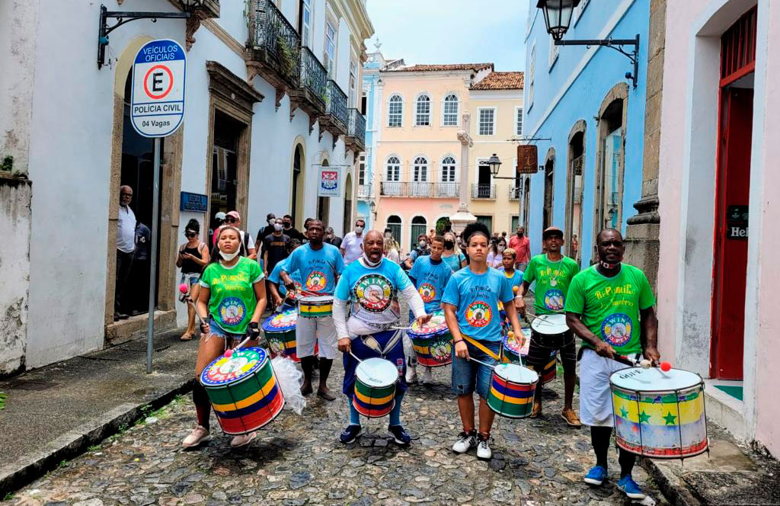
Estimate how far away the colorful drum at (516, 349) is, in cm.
581.2
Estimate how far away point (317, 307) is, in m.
6.340
